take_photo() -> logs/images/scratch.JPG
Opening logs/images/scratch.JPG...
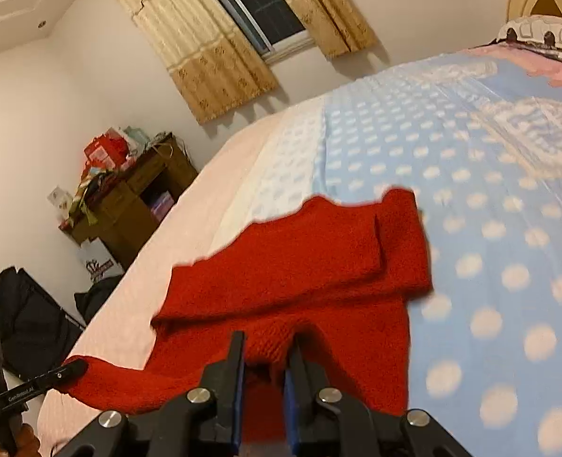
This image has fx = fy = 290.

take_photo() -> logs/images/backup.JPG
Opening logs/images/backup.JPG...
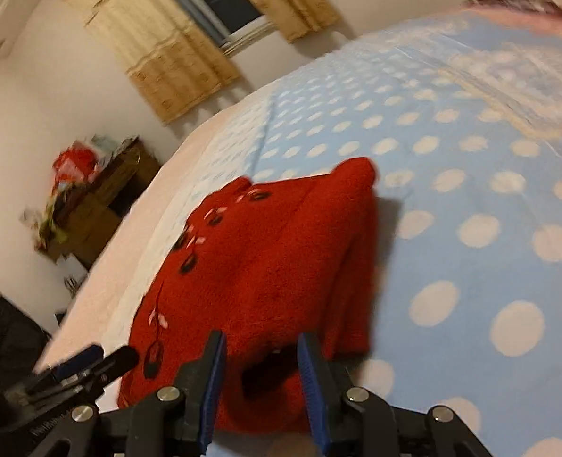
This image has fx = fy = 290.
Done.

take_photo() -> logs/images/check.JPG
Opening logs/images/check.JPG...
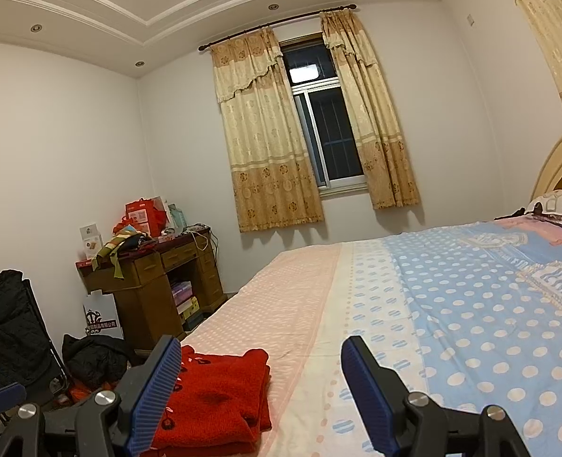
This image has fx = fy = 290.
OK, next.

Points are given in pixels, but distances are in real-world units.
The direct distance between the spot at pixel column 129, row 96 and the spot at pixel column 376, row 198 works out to 269.5cm.
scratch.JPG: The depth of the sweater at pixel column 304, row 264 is 38.1cm.
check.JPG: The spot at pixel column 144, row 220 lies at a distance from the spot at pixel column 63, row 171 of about 83.7cm.
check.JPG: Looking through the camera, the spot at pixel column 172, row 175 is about 278.6cm away.
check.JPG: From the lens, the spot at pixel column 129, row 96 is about 260.8cm away.
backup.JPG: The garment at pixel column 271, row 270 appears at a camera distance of 16.4cm.
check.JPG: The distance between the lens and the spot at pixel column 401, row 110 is 220.2cm.
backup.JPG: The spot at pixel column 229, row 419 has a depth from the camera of 11.5cm.
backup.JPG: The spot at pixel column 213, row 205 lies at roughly 30.4cm from the camera.
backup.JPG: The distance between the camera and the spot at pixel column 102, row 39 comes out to 166.0cm.
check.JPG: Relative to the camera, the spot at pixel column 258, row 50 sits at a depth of 236.2cm.
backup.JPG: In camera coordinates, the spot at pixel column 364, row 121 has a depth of 38.2cm.
